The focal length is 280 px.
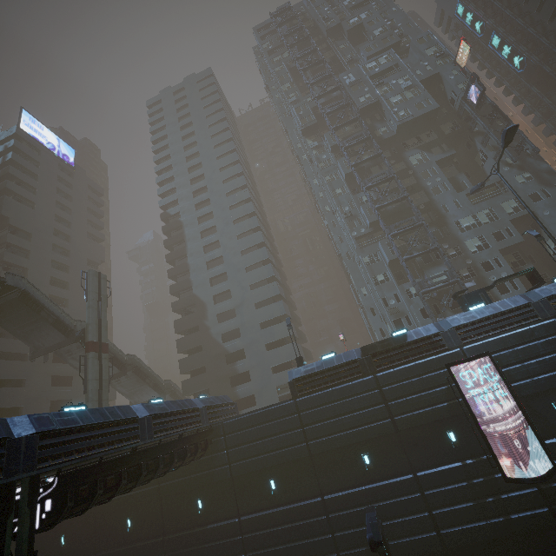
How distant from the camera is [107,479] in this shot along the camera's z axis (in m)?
12.5

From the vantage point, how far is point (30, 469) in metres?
9.54

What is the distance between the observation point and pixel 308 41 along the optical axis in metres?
53.9

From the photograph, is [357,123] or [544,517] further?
[357,123]

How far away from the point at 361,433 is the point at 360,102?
147ft

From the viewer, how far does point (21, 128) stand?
46188mm

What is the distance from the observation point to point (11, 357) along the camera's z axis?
3212 centimetres

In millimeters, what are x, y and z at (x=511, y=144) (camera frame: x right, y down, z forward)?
(30967, -17703, 36906)

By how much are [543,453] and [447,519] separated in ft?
21.7

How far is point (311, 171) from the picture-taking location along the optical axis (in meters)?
48.3

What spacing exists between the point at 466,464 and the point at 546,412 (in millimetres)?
5638

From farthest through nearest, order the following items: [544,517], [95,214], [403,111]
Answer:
1. [95,214]
2. [403,111]
3. [544,517]

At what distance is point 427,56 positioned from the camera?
42.0 meters

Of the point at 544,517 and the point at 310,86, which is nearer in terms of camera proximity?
the point at 544,517

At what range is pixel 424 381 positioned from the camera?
18500mm

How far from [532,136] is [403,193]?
51617 mm

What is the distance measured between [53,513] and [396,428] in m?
18.1

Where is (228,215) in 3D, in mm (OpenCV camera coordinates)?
(-8149, -10313, 46156)

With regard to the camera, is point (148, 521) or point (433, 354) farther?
point (148, 521)

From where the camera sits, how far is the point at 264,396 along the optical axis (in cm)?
3497

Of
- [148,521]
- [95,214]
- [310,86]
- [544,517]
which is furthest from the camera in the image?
[95,214]

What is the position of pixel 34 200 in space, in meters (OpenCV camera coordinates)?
(-38.27, -12.21, 43.66)

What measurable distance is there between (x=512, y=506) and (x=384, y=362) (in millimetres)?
9587
